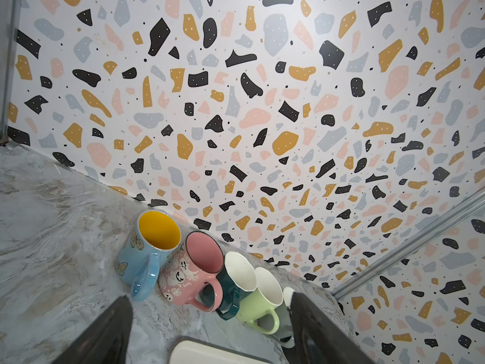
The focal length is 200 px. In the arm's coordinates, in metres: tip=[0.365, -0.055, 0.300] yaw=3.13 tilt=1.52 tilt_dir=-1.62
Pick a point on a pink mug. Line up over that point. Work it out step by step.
Pink mug: pixel (202, 257)
Where the gripper would land: below the picture
Gap right in the picture ≈ 0.110 m
Gap up in the picture ≈ 0.241 m
Picture right, in the arm's axes = (cos(yaw), sin(yaw)) = (cos(3.13), sin(3.13)) = (-1.000, 0.012)
Picture up, in the arm's axes = (-sin(yaw), cos(yaw)) = (-0.012, -1.000)
Move = gap right · picture right + gap up · picture up = 0.110 · (-1.000, 0.012) + 0.241 · (-0.012, -1.000) = (-0.113, -0.240) m
Goal = tip + move = (0.365, -0.055) + (-0.113, -0.240) = (0.252, -0.295) m
Distance to move = √((-0.113)² + (-0.240)²) = 0.265 m
Lined up already (within 0.02 m)? 0.265 ≥ 0.02, so no
